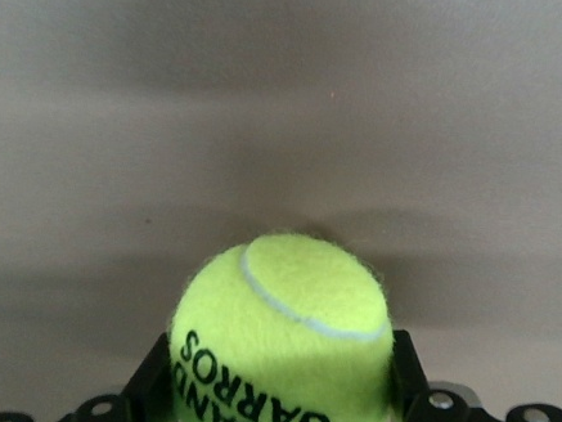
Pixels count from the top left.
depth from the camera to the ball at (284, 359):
12 cm
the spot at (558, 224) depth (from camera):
16 cm
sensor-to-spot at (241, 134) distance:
16 cm
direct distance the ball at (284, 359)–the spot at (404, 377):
3 cm
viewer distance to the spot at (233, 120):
16 cm
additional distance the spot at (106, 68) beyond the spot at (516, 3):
2 cm
